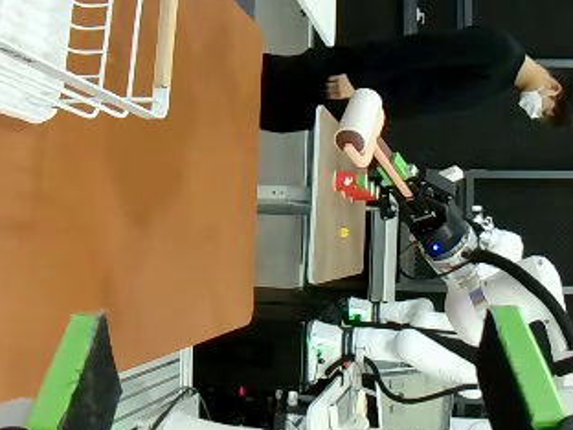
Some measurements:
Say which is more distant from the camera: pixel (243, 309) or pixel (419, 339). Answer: Pixel (419, 339)
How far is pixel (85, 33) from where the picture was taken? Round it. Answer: Roughly 0.7 m
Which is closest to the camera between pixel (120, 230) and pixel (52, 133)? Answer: Pixel (52, 133)
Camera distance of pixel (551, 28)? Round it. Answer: Roughly 3.8 m
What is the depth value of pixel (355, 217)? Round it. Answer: Roughly 2.7 m
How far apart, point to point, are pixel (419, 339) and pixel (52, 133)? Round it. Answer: Roughly 1.7 m
